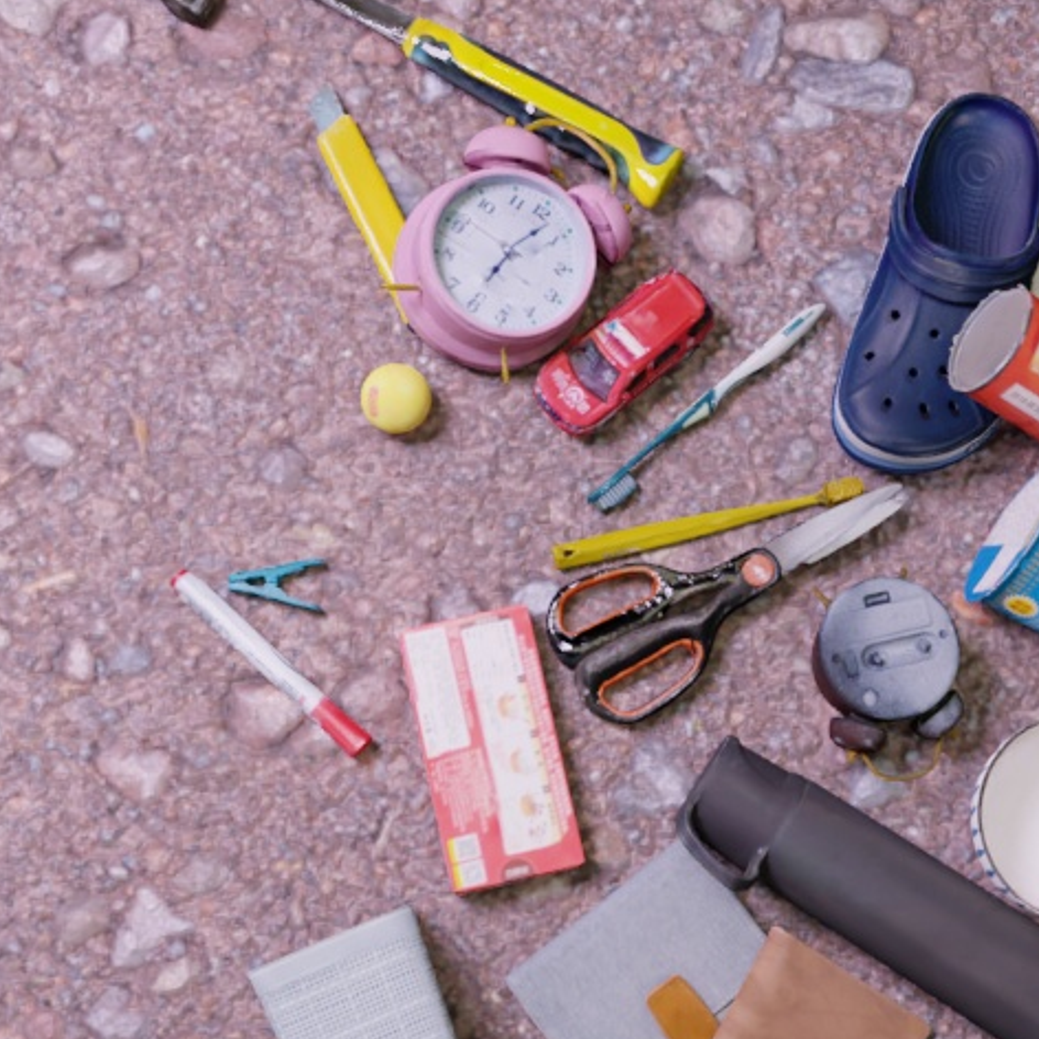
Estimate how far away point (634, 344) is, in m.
1.17
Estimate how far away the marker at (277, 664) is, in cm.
114.2
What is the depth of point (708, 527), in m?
1.18
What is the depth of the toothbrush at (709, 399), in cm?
120.7
